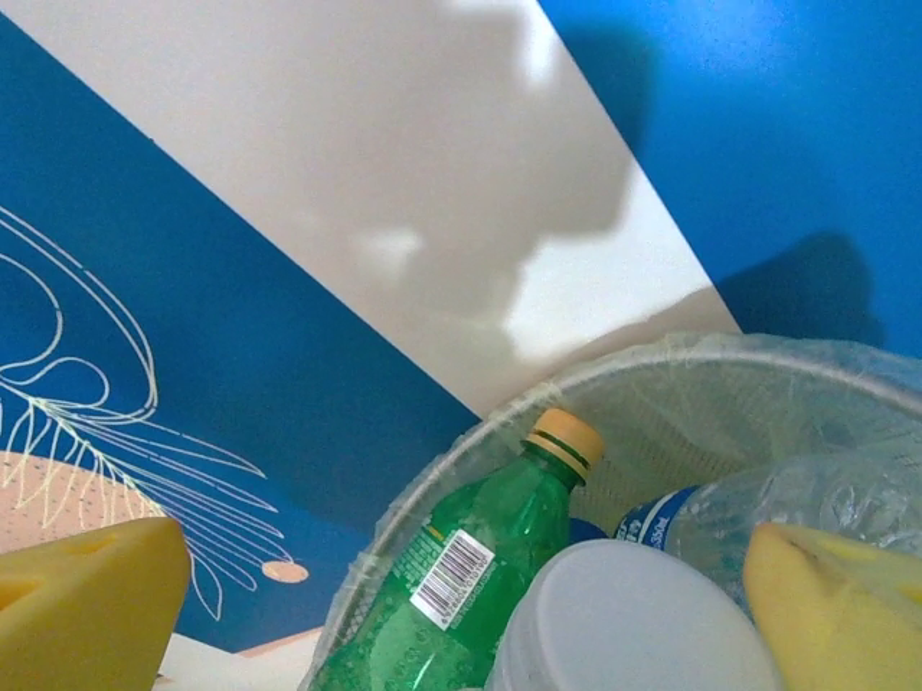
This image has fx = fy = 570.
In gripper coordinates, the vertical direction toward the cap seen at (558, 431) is down.
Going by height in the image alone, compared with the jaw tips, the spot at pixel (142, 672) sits lower.
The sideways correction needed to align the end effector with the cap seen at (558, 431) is 3.9 centimeters right.
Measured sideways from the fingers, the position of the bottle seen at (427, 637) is 1.3 centimeters left.
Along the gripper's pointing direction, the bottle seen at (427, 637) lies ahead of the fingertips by 6.0 centimeters.
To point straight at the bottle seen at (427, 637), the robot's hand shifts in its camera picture down.
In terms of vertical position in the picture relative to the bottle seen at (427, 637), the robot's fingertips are further up.
